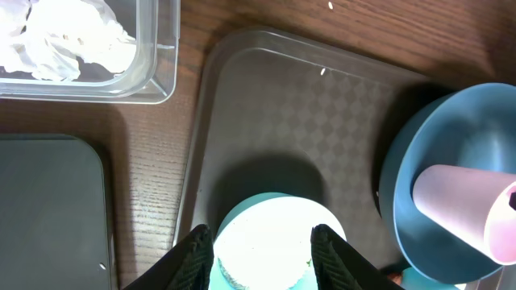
Does reaching the bowl at <459, 133> mean moving the hand left or right?
A) right
B) left
A
Along the viewing direction, how far away is the bowl at <459, 133>?
A) 52.6 cm
B) 29.1 cm
B
